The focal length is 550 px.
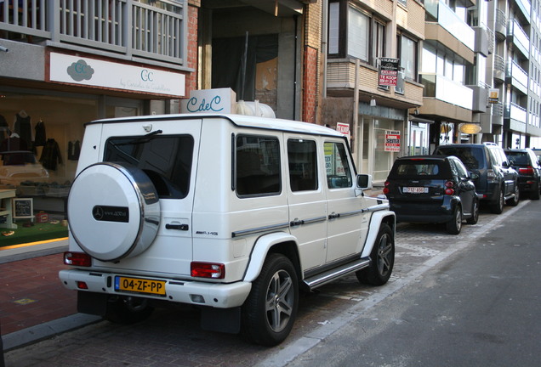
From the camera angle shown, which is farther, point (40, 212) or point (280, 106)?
point (280, 106)

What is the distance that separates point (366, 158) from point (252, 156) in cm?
1770

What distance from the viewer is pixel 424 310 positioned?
6.16m

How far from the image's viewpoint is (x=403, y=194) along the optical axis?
12.0 metres

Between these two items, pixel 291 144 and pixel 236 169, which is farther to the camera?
pixel 291 144

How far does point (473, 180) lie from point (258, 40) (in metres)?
7.50

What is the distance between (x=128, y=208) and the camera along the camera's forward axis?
14.3 feet

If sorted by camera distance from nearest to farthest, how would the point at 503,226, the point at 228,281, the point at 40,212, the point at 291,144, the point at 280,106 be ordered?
1. the point at 228,281
2. the point at 291,144
3. the point at 40,212
4. the point at 503,226
5. the point at 280,106

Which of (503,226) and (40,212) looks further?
(503,226)

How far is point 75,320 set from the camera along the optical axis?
18.5ft

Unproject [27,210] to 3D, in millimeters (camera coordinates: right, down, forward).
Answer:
(-4063, 448, 9148)

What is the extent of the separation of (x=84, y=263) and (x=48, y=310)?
1.32 m

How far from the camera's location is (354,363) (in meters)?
4.57

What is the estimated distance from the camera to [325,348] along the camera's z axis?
493 centimetres

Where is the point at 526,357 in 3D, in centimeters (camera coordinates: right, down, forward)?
(220, 150, 471)

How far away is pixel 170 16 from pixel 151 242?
7.08 metres

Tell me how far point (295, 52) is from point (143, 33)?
6.49 metres

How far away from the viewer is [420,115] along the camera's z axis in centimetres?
2669

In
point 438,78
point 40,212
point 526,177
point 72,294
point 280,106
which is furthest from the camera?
point 438,78

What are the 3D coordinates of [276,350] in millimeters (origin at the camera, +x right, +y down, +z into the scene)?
(57, 1485, 4859)

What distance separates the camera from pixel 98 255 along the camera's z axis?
179 inches

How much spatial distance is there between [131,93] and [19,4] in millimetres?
2449

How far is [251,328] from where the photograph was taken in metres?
4.64
